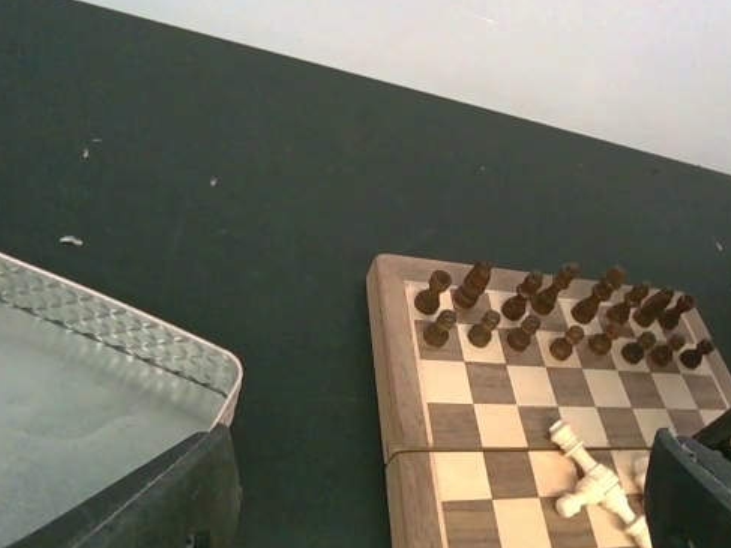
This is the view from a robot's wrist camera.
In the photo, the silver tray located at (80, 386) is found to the left of the gripper.
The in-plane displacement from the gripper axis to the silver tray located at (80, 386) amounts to 0.193m left and 0.118m down.
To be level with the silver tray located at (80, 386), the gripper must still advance 0.173m.
